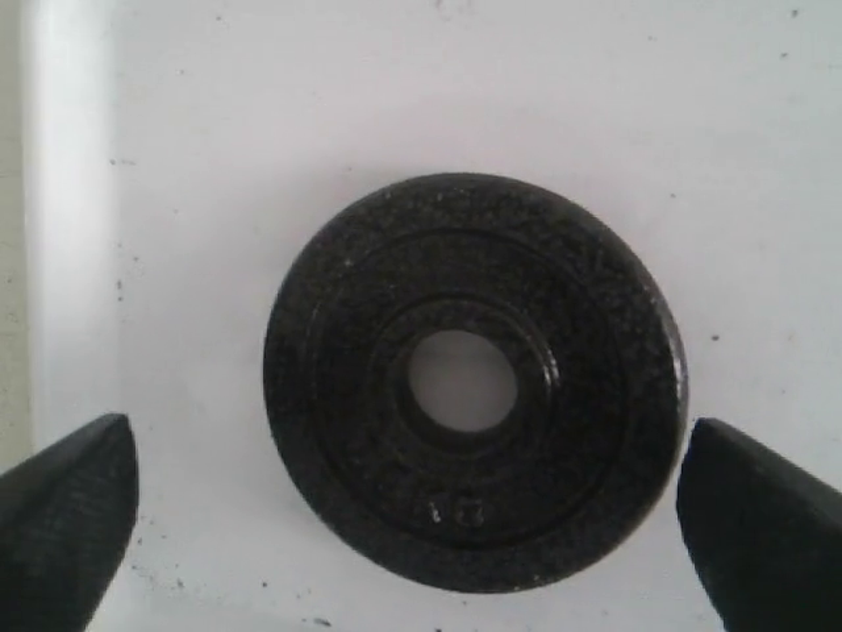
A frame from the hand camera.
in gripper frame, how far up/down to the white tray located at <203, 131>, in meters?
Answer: up by 0.052 meters
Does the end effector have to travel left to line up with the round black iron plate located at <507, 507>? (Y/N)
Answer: N
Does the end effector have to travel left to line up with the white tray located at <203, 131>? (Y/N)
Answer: Y
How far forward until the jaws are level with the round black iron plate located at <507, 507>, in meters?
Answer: roughly 0.009 meters
